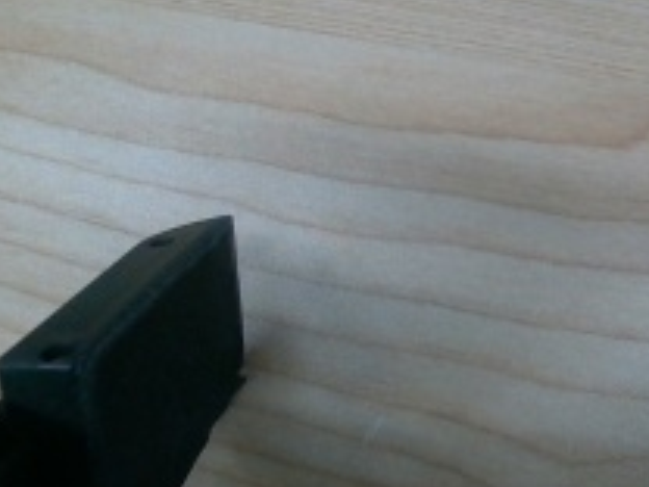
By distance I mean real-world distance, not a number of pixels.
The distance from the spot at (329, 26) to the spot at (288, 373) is 0.068 metres.
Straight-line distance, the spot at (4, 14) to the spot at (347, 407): 0.107 metres.
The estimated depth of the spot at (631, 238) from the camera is 0.102 metres.
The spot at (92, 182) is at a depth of 0.123 metres.
